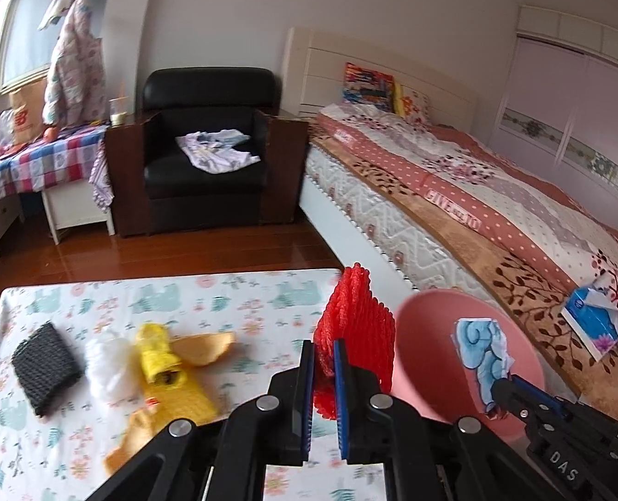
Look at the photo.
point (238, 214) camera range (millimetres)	1324
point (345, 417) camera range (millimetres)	65
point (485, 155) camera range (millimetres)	1563
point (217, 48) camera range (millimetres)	1388
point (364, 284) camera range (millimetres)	162
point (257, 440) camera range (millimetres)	55
